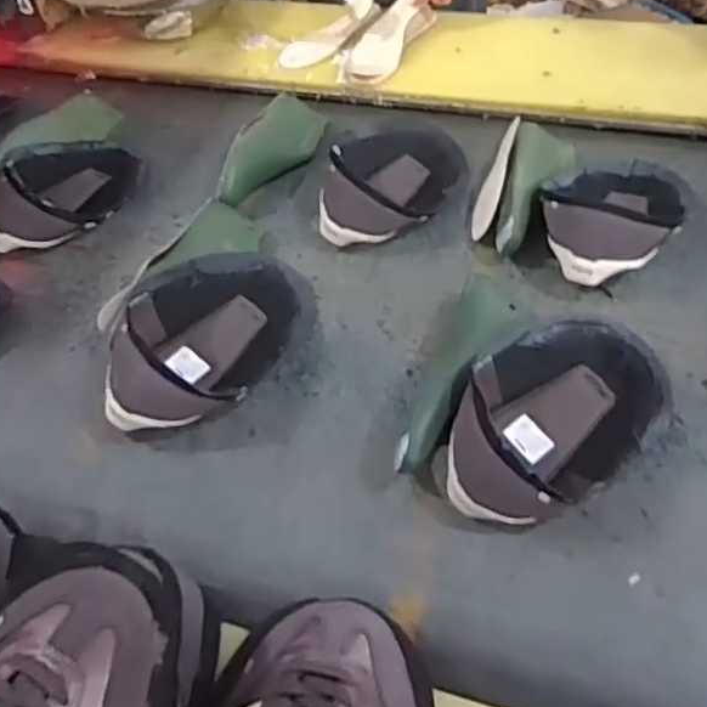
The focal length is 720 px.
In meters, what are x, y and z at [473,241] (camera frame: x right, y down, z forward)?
(0.155, -0.149, 0.914)

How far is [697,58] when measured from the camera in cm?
103.2

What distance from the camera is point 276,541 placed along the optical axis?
734 mm

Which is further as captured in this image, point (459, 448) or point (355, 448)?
point (355, 448)

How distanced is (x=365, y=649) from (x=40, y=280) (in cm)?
62.0

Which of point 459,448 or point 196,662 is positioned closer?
point 196,662

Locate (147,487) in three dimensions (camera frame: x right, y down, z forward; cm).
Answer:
(-20.0, 12.0, 77.6)

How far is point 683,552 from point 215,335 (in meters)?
0.512

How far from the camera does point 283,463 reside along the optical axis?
0.775m

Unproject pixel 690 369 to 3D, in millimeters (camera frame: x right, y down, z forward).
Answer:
(355, 11, 764)

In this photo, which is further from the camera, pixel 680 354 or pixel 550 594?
pixel 680 354

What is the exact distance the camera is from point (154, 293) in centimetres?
81.0

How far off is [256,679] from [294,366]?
322 millimetres

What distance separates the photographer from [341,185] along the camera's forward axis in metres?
0.876

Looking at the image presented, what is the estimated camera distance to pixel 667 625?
63.3cm

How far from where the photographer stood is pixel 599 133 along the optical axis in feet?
3.329

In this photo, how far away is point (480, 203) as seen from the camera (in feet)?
3.067

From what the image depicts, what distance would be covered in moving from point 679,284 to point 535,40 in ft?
1.721

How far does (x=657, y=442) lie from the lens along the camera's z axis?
713 millimetres

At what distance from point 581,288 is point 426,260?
0.628 feet

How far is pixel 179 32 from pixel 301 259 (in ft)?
1.865

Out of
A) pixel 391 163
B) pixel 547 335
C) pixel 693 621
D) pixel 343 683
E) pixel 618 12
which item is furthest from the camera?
pixel 618 12

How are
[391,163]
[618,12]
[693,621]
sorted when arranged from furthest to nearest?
1. [618,12]
2. [391,163]
3. [693,621]
